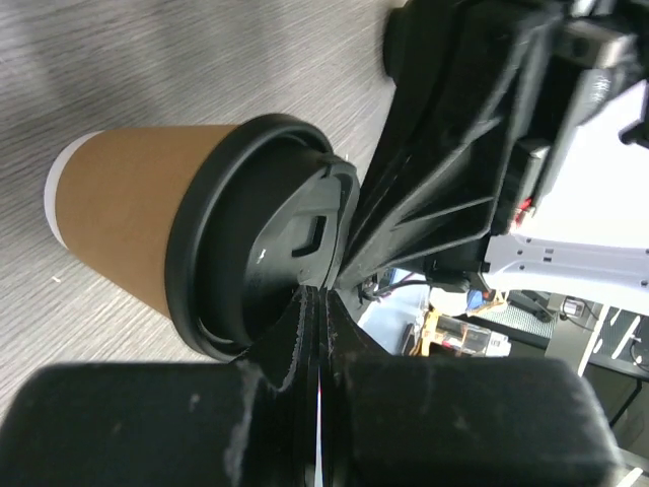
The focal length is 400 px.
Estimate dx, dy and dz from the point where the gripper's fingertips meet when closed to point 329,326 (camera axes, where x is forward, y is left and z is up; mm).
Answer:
(-48, -4, -2)

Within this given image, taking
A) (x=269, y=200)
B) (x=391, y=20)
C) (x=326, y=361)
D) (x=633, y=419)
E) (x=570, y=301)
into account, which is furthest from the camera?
(x=633, y=419)

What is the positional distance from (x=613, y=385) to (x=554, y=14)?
18.417 ft

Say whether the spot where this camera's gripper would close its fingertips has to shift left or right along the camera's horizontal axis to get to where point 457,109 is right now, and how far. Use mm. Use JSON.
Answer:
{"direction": "right", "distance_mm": 51}

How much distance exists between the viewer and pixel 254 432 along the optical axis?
3.6 centimetres

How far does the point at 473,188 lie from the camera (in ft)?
0.585

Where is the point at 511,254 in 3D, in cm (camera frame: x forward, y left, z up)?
(46.0, -21.6, -1.0)

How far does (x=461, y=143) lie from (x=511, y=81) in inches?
1.00

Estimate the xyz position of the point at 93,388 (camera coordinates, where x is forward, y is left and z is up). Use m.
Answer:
(0.033, 0.019, -0.012)

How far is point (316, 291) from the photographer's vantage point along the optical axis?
0.136m

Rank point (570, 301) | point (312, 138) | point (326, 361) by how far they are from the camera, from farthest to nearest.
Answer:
point (570, 301)
point (312, 138)
point (326, 361)

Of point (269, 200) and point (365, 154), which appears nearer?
point (269, 200)

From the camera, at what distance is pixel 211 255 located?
0.112 meters

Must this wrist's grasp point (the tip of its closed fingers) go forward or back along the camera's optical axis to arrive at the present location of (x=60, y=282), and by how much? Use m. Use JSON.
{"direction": "forward", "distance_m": 0.022}

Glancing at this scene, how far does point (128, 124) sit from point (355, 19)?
246 mm

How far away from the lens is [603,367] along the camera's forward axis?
4.544 meters

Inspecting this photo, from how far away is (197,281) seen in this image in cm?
11.5

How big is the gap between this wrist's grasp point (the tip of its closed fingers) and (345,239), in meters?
0.032

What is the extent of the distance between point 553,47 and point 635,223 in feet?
2.490

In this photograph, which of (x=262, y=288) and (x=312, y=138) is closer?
(x=262, y=288)

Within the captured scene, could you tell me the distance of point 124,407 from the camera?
0.032m

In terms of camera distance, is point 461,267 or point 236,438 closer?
point 236,438

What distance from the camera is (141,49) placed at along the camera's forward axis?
17.8 centimetres

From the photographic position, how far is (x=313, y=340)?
0.093 meters

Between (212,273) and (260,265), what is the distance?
0.014m

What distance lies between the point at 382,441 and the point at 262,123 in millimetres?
111

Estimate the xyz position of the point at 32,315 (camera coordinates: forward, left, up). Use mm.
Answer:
(164, 122, -29)
